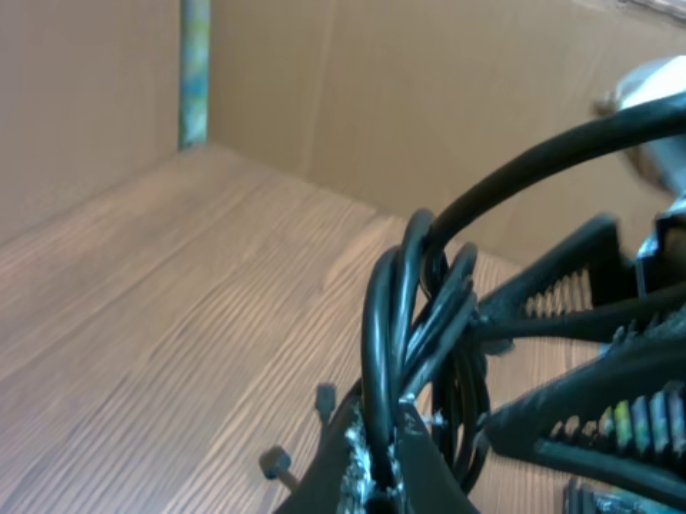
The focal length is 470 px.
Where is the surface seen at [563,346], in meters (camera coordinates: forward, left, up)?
(0.689, -0.343, -0.139)

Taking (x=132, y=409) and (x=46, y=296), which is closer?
(x=132, y=409)

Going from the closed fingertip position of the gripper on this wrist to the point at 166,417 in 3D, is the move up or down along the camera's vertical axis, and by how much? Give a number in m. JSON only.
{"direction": "down", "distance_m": 0.131}

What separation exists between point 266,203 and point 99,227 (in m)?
0.258

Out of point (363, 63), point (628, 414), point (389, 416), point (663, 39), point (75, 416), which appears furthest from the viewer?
point (363, 63)

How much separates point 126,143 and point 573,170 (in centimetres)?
71.1

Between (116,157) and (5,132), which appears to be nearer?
(5,132)

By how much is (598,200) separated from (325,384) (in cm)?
51.8

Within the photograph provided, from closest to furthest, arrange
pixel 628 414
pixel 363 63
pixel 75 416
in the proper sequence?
pixel 628 414 → pixel 75 416 → pixel 363 63

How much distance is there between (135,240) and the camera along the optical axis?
0.693 meters

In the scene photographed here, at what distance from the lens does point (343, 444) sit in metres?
0.071

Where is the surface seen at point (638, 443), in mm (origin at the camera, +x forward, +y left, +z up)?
(131, -89, -56)

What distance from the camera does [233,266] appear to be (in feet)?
2.265

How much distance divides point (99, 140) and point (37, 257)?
0.194m

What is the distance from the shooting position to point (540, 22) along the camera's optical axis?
2.011ft

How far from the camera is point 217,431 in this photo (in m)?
0.490

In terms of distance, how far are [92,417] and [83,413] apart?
0.033ft

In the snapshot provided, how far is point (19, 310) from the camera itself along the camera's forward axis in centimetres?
56.6

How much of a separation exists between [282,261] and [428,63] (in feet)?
1.236

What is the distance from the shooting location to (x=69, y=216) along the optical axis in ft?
2.319

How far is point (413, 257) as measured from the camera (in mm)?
106

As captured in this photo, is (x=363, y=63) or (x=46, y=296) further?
(x=363, y=63)

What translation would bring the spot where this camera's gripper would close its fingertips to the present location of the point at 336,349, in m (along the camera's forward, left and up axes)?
(0.509, 0.015, -0.085)

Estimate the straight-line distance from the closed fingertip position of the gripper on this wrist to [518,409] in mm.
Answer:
68

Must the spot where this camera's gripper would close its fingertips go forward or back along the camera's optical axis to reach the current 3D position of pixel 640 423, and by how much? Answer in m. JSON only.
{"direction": "forward", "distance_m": 0.035}

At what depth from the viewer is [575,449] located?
0.451 ft

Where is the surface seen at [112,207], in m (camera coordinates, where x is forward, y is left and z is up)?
(0.739, 0.347, 0.075)
